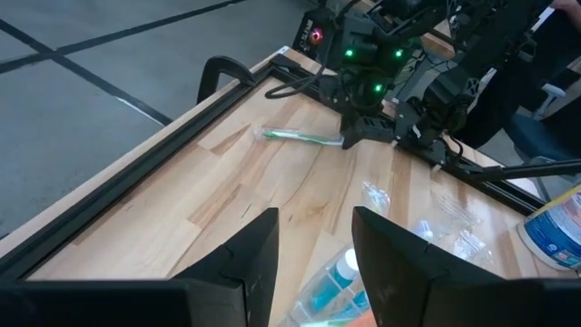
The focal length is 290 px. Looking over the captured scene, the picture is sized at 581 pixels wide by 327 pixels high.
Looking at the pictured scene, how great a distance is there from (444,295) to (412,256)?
0.046 ft

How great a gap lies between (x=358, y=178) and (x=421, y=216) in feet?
0.420

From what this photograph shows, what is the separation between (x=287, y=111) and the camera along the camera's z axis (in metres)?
0.589

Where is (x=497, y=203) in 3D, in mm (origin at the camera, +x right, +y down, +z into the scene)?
(444, 81, 632)

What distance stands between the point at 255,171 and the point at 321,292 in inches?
7.92

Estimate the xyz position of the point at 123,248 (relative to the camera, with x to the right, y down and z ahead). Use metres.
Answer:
(-0.174, 0.084, 0.300)

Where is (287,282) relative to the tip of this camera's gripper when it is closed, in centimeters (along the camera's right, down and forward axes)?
(-1.6, 11.5, 23.0)

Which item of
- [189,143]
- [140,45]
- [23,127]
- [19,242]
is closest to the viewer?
[19,242]

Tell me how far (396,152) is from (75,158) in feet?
4.406

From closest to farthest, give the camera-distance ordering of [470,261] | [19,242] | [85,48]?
[19,242]
[470,261]
[85,48]

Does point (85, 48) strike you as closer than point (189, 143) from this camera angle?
No

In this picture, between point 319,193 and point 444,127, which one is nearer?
point 319,193

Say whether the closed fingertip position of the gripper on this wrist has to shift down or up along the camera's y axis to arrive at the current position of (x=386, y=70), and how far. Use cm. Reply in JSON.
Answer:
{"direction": "up", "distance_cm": 16.3}

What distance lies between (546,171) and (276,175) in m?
0.534

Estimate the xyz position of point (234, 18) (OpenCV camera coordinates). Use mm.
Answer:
(-581, -1487, 2941)

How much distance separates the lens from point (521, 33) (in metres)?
0.485

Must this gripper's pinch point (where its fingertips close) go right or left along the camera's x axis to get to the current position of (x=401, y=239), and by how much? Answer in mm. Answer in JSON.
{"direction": "right", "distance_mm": 19}

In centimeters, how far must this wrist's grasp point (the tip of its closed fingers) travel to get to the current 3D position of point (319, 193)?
35.5

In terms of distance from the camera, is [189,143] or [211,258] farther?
[189,143]

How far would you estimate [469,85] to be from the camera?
545 millimetres

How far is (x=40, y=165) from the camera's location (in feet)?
3.941

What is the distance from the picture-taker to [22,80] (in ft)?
4.833

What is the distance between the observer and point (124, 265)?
0.290 meters

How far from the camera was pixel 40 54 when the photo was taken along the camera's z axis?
64.72 inches

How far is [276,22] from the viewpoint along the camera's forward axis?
10.816 ft

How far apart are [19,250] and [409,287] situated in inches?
12.94

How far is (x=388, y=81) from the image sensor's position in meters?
0.452
